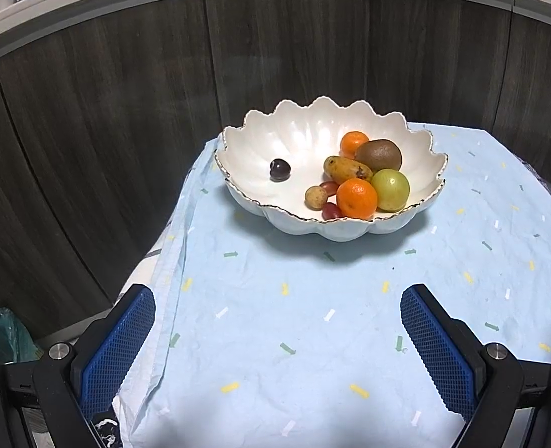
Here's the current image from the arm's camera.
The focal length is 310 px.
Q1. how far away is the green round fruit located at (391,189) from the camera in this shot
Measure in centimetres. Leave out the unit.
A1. 32.5

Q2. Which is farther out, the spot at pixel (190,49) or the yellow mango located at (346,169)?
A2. spot at pixel (190,49)

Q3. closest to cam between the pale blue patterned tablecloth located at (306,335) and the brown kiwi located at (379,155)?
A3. pale blue patterned tablecloth

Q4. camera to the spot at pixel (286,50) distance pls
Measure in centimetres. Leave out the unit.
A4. 59.3

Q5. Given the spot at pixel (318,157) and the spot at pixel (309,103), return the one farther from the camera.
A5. spot at pixel (309,103)

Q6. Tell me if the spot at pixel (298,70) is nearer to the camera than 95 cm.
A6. yes

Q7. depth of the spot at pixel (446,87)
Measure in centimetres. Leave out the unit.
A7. 57.0

